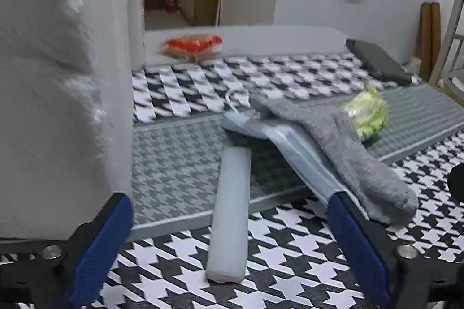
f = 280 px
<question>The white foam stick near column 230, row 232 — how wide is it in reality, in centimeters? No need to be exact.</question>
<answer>2 cm</answer>
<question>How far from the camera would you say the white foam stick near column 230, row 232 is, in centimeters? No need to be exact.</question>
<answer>The depth is 16 cm.</answer>
